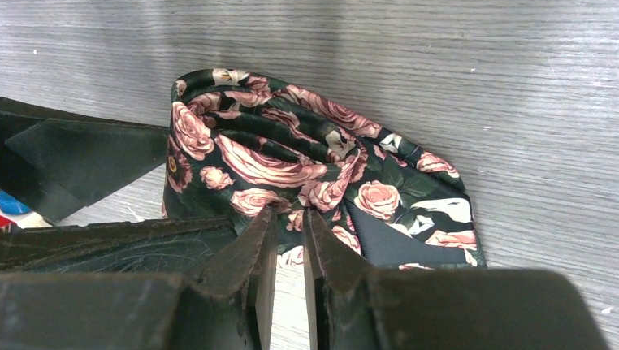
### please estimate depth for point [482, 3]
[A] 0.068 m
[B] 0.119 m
[B] 0.119 m

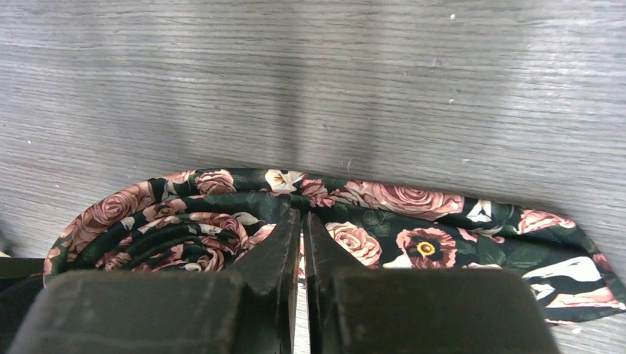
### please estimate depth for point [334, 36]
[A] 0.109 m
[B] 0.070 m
[A] 0.109 m

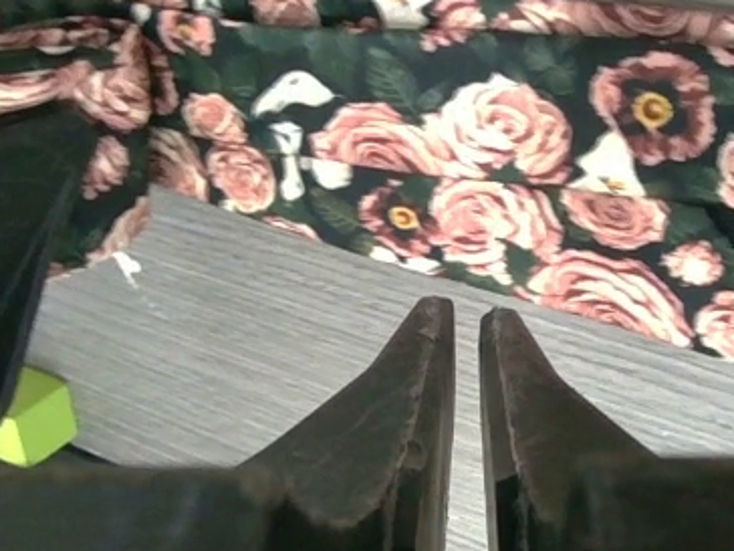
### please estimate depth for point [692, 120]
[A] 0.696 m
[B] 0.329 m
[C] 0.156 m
[C] 0.156 m

